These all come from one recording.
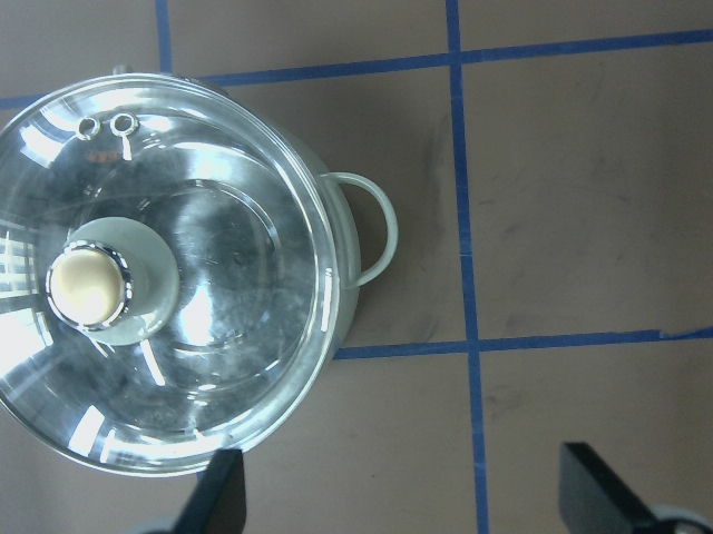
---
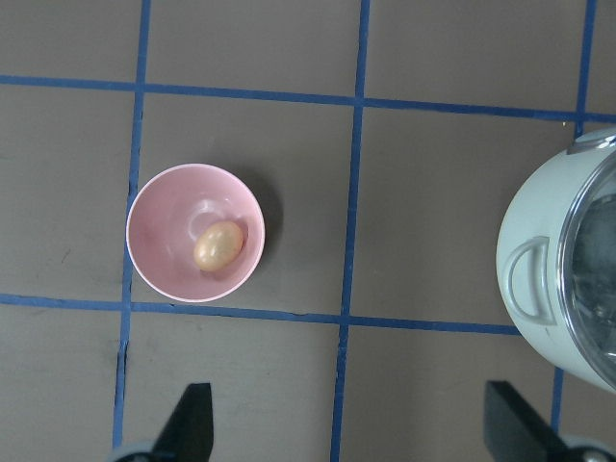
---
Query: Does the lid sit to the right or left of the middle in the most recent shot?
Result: right
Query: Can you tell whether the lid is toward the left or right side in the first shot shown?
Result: left
